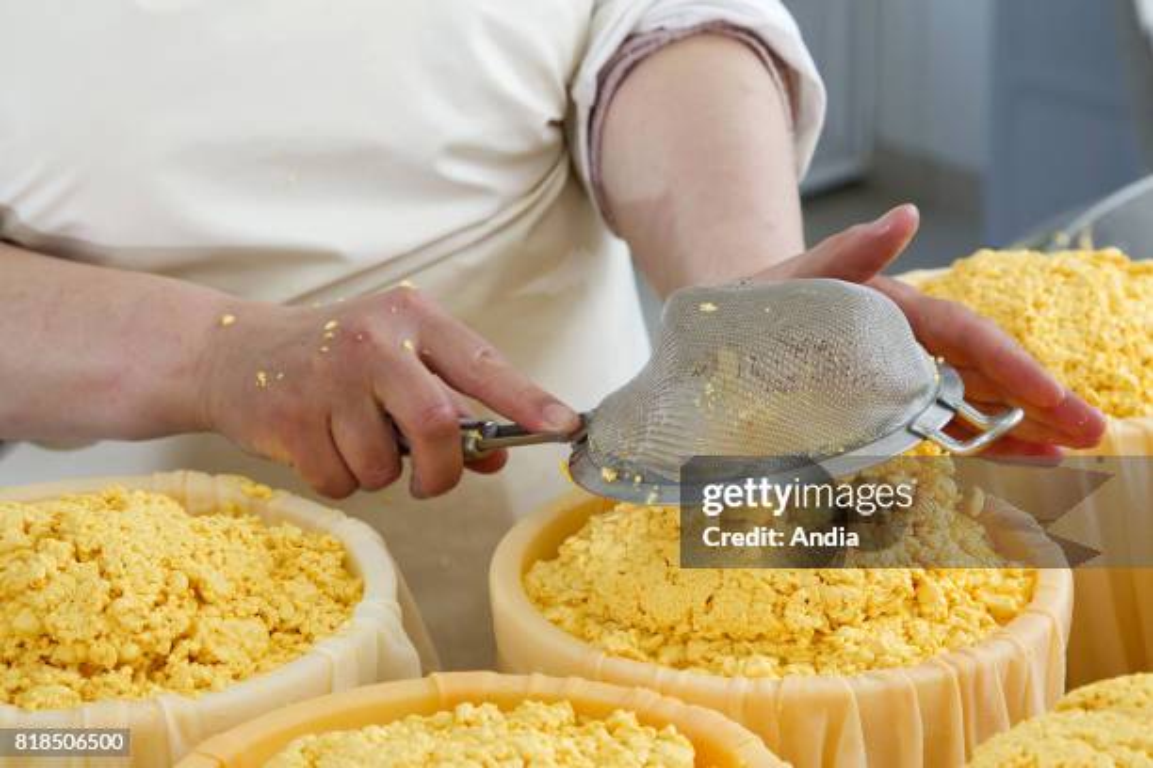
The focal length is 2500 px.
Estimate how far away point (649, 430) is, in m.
1.13
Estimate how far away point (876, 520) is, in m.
1.15
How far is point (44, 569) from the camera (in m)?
1.11
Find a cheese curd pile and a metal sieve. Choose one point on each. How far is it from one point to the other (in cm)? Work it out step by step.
Cheese curd pile: at (780, 605), depth ~ 111.3 cm
Metal sieve: at (767, 392), depth ~ 112.0 cm
Offset in the image plane ~ 9.5 cm
Depth offset = 112.0 - 111.3 = 0.7 cm
Distance = sqrt(offset in the image plane**2 + depth offset**2) = sqrt(9.5**2 + 0.7**2) = 9.5 cm
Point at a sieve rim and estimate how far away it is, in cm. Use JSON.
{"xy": [829, 465], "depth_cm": 111.4}
